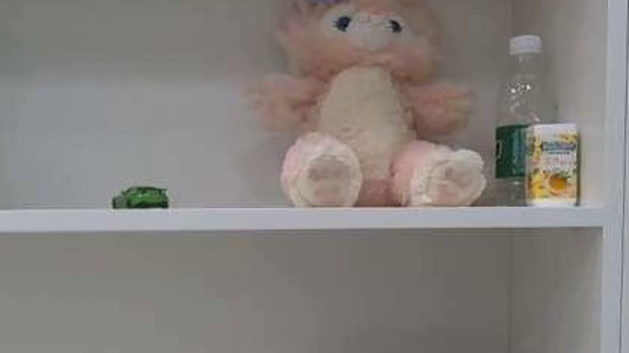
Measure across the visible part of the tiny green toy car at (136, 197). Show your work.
Physical span ≈ 5.8 cm
Opposite edges: (113, 197), (168, 197)
Span in the image = 168 - 113 = 55 px
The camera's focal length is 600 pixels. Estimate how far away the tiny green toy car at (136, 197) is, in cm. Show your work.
Depth = focal length * physical span / span in the image = 600 * 5.8 / 55 = 63.3 cm
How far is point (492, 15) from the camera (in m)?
0.75
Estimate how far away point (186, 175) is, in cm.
73.7
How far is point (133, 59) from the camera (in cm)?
72.2
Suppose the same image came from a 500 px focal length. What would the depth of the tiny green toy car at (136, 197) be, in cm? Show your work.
Depth = focal length * physical span / span in the image = 500 * 5.8 / 55 = 52.7 cm
